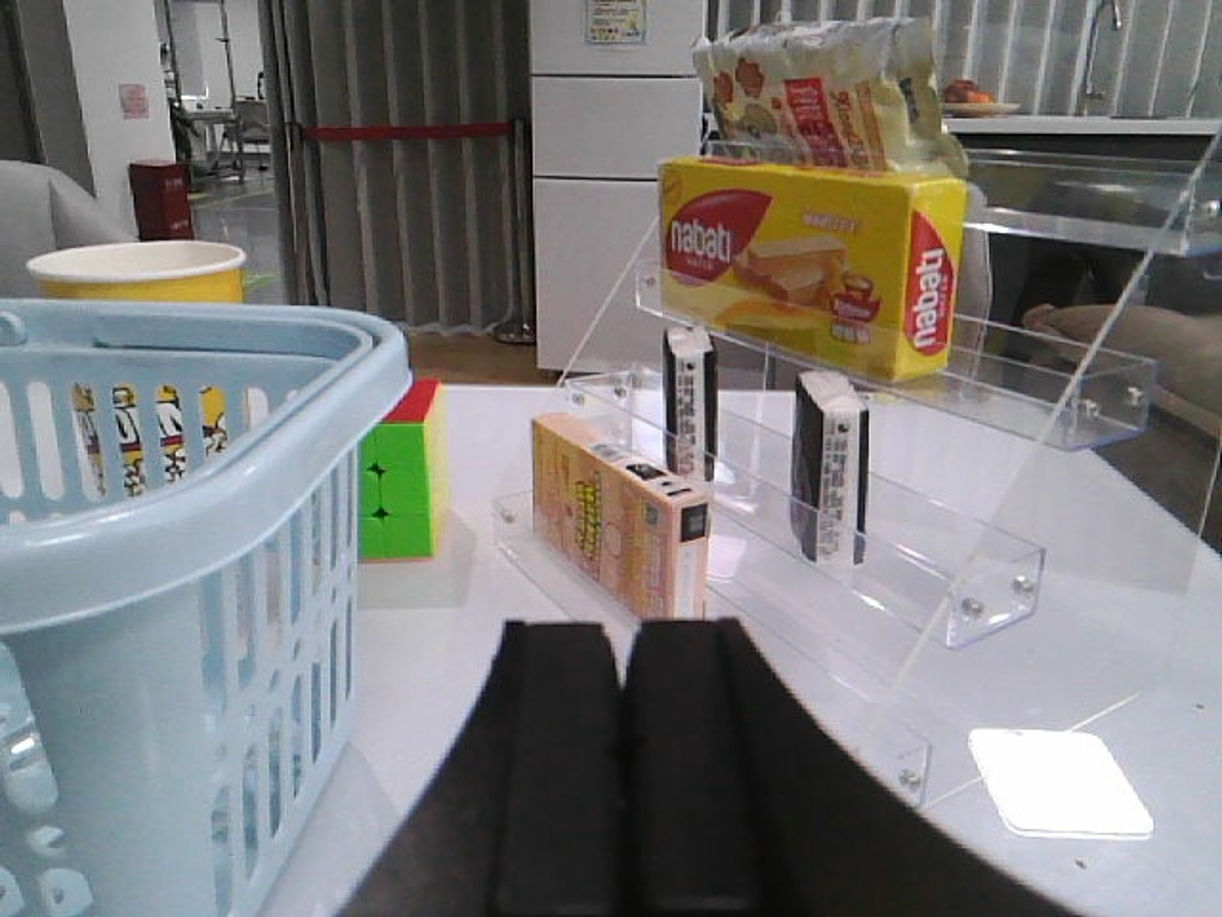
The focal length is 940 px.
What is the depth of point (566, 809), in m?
0.081
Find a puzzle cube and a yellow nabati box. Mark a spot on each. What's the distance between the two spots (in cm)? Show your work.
Puzzle cube: at (405, 482), depth: about 56.6 cm
Yellow nabati box: at (829, 266), depth: about 46.3 cm
Difference in the image plane: about 25.6 cm
Depth difference = 56.6 - 46.3 = 10.3 cm
Total distance = sqrt(difference in the image plane^2 + depth difference^2) = sqrt(25.6^2 + 10.3^2) = 27.6 cm
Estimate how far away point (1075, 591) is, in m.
0.556
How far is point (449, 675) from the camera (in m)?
0.472
